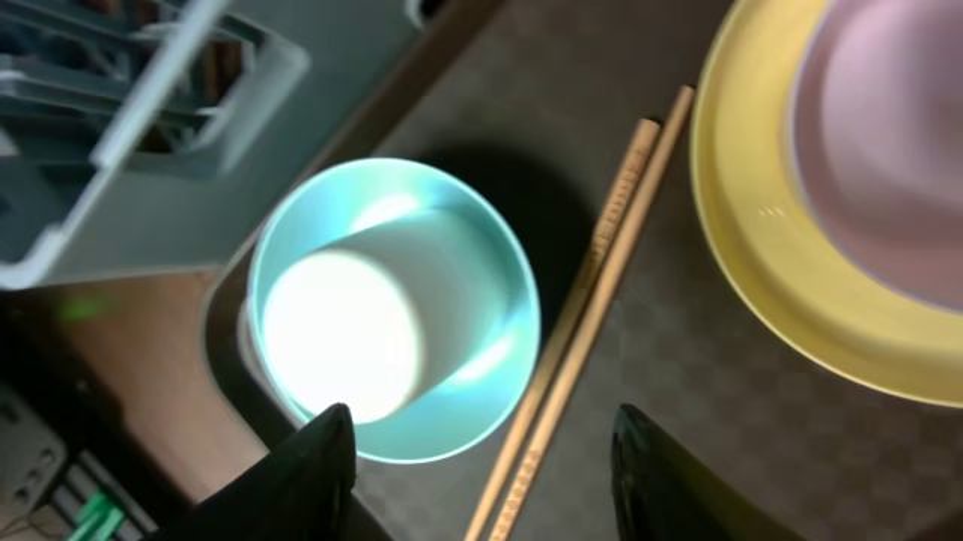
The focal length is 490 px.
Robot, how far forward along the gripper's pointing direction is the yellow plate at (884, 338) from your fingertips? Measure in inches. 3.4
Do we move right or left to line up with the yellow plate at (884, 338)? right
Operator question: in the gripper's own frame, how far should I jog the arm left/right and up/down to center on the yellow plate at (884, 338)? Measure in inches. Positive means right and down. (6.1, 1.2)
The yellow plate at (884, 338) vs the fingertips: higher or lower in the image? higher
